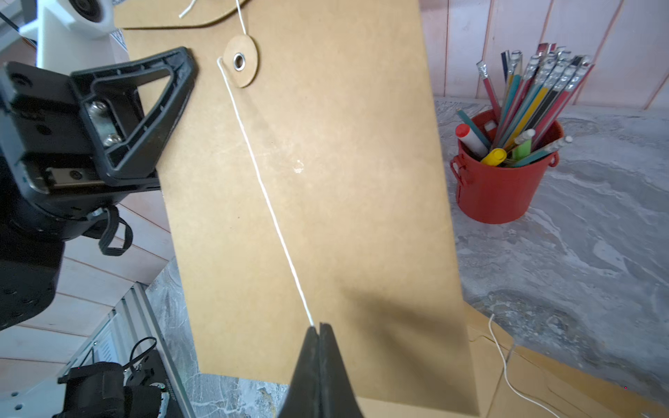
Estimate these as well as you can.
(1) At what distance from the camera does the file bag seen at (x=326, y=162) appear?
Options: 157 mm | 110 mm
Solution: 110 mm
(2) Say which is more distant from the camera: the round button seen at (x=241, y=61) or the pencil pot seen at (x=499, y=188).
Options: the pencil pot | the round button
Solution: the pencil pot
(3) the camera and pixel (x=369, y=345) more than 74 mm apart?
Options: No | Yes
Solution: Yes
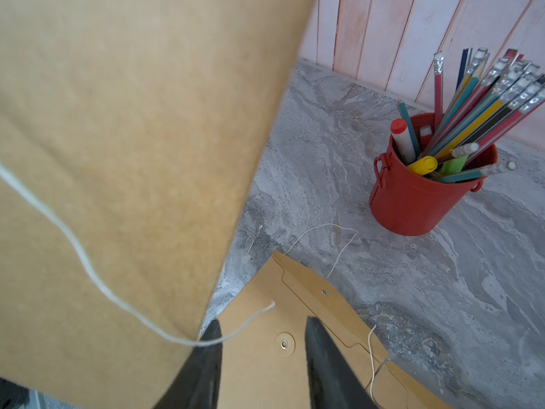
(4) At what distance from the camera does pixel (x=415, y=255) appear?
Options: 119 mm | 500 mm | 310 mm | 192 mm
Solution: 310 mm
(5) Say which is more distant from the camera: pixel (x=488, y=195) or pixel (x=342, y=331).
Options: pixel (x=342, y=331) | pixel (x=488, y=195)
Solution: pixel (x=488, y=195)
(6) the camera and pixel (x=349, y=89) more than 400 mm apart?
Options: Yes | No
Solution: Yes
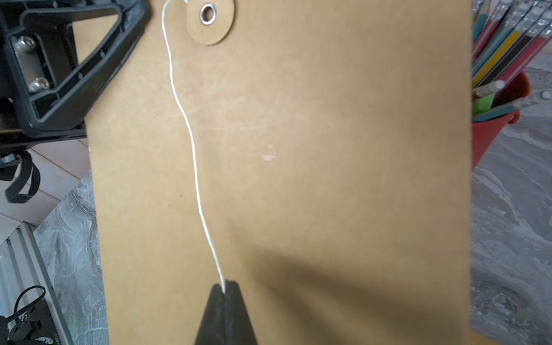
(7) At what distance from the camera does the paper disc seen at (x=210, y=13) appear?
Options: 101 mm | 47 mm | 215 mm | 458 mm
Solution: 101 mm
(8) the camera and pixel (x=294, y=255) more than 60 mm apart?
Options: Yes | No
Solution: Yes
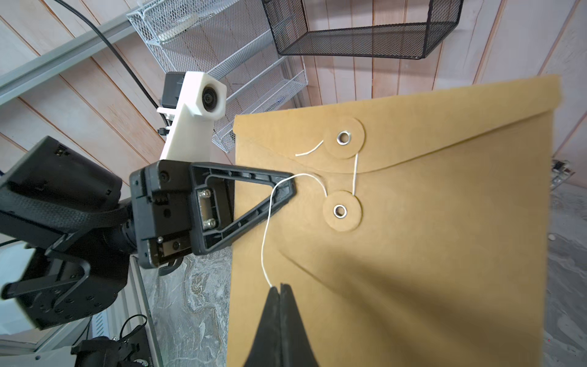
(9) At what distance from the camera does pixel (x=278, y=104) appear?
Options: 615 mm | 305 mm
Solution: 615 mm
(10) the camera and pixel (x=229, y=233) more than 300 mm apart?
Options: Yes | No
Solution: No
